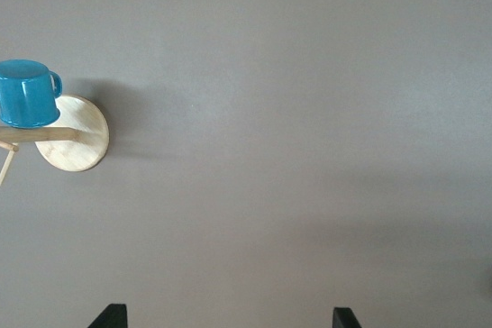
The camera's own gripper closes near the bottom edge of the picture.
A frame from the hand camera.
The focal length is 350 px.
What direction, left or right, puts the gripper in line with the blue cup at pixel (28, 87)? I'm going with left.
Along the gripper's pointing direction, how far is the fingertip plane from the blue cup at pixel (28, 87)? Estimated 299 mm.
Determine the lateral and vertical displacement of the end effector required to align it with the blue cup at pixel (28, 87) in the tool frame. It's 280 mm left and 175 mm up.
